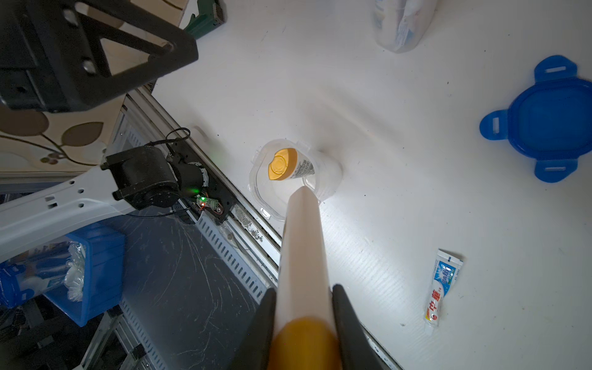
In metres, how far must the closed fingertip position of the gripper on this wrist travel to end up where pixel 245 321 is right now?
0.39

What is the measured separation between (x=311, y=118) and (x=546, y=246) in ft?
1.10

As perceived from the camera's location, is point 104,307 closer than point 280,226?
No

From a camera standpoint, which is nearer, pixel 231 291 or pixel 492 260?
pixel 492 260

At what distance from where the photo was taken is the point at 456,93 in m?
0.27

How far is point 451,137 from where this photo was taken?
0.28m

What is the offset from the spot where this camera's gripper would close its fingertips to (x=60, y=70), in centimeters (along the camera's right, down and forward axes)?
(-13.2, -10.7, 1.8)

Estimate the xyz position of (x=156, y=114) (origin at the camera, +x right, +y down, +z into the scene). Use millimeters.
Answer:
(-335, -143, 478)

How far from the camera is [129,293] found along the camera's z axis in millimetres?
540

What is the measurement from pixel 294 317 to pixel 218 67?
45.2 centimetres

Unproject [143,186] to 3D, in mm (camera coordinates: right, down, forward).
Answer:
(-231, 7, 304)

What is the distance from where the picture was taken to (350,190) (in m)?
0.33

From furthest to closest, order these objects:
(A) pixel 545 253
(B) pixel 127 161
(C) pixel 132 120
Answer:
(C) pixel 132 120 > (B) pixel 127 161 > (A) pixel 545 253

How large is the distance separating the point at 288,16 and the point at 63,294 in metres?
0.81

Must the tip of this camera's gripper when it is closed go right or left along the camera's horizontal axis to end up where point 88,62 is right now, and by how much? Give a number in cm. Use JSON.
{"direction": "left", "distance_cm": 12.6}

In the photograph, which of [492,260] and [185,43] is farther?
[492,260]

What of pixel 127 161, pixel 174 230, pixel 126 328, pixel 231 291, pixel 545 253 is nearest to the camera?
pixel 545 253

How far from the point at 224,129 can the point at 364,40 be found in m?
0.28

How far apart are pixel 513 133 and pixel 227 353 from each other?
23.05 inches

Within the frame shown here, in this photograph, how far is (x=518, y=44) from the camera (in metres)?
0.25

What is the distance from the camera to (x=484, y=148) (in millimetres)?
262

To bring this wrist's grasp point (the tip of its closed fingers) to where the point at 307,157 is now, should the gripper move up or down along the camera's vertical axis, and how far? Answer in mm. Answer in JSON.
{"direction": "up", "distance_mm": 76}

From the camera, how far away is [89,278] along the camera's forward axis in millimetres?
473

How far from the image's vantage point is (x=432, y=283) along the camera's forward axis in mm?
290

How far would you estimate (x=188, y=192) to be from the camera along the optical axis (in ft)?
1.27

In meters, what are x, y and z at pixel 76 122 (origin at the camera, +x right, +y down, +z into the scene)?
(-0.519, -0.126, 0.478)

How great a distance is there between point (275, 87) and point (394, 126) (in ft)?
0.68
